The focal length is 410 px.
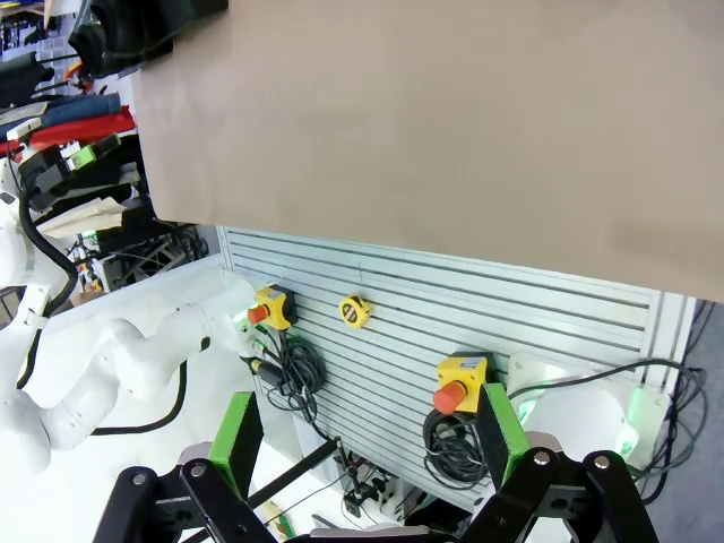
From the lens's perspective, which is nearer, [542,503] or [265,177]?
[542,503]

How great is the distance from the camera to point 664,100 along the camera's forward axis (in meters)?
0.228

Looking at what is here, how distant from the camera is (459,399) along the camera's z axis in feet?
1.818

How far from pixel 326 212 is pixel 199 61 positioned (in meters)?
0.391

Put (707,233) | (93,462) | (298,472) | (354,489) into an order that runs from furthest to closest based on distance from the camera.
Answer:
(93,462), (354,489), (298,472), (707,233)

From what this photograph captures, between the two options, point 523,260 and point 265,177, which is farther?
point 265,177

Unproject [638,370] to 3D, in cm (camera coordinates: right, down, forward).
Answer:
(35.3, 11.5, 43.2)

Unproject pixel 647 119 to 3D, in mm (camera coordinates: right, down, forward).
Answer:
(220, -123, 244)

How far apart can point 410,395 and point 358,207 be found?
41.7cm

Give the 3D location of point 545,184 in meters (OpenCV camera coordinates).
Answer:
(0.160, -0.082, 0.326)

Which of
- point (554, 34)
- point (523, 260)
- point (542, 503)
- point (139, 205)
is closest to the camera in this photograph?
point (542, 503)

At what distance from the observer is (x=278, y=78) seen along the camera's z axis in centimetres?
50.1

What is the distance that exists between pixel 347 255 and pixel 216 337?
415 millimetres

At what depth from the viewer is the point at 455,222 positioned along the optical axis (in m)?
0.406

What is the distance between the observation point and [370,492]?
87.5 cm

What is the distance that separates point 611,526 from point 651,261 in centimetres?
28.5

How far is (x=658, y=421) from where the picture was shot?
41.6 centimetres

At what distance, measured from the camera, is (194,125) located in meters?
0.696

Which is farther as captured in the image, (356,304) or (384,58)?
(356,304)

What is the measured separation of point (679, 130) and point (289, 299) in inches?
31.32

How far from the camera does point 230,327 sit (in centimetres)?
93.5

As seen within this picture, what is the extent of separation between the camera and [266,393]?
114.0 centimetres

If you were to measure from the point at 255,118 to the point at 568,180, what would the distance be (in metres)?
0.446
